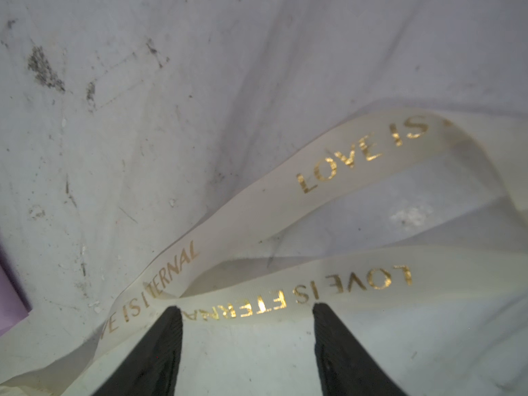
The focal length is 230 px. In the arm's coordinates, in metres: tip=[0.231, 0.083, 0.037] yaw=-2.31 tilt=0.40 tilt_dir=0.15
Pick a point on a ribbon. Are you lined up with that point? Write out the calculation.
Ribbon: at (275, 298)
Where the gripper would land: (256, 281)
Offset right in the image ≈ 0.010 m
Offset up in the image ≈ -0.008 m
Image right, in the arm's axes = (cos(yaw), sin(yaw)) = (cos(-2.31), sin(-2.31)) = (-0.674, -0.739)
Image up, in the arm's axes = (-sin(yaw), cos(yaw)) = (0.739, -0.674)
Move = offset right × image right + offset up × image up = 0.010 × (-0.674, -0.739) + (-0.008) × (0.739, -0.674) = (-0.013, -0.002) m
Target = tip + move = (0.231, 0.083) + (-0.013, -0.002) = (0.218, 0.081) m
Length of the move = √((-0.013)² + (-0.002)²) = 0.013 m
Lined up (within 0.02 m)? 0.013 < 0.02, so yes
